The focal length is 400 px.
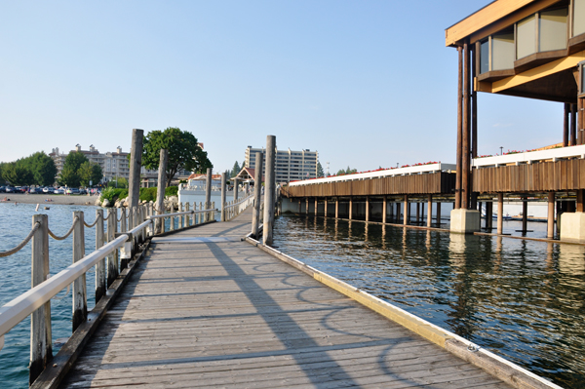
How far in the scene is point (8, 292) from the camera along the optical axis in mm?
9648

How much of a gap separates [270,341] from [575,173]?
19378mm

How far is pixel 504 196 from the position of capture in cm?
3114

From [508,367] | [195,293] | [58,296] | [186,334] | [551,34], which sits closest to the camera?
[508,367]

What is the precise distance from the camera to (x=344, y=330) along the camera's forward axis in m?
4.72

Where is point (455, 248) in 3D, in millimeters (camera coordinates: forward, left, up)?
(17797, -7188, -2360)

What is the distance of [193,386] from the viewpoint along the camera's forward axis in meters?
3.24

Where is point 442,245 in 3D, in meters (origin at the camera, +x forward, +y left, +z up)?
(18.91, -7.00, -2.37)

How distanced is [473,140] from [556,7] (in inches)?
322

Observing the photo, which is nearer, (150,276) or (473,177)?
(150,276)

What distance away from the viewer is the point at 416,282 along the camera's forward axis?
414 inches

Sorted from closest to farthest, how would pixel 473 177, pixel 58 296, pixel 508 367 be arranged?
pixel 508 367 → pixel 58 296 → pixel 473 177

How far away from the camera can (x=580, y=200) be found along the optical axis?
62.9ft

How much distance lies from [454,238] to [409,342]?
19514 mm

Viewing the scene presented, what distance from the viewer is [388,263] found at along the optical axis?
531 inches

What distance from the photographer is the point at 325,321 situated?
5105mm

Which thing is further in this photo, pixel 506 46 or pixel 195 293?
pixel 506 46

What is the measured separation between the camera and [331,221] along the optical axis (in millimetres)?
37719

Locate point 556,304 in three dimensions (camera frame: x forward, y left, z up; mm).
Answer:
(8398, -5478, -2288)

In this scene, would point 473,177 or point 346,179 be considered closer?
point 473,177

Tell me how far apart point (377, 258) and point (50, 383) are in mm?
12574

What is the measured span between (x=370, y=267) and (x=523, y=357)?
712 cm

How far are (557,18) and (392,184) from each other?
14.1m
